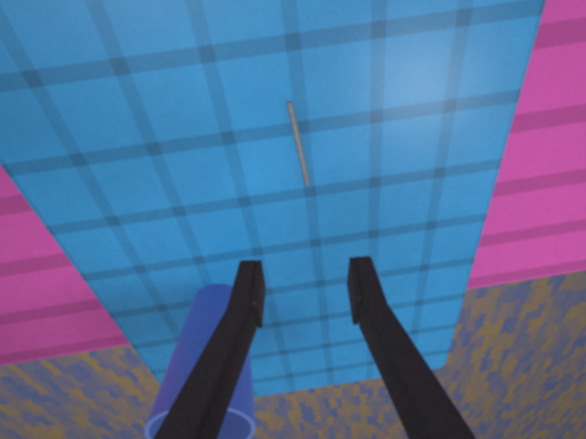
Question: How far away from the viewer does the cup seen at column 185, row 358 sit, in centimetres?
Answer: 22.7 centimetres

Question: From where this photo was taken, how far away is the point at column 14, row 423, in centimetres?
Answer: 182.9 centimetres

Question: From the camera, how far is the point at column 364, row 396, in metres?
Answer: 1.994 metres

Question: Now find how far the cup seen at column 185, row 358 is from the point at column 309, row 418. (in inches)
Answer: 88.7 inches

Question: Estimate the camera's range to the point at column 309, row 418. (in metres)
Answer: 2.102 metres

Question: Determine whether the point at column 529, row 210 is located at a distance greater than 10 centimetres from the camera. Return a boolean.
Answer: True

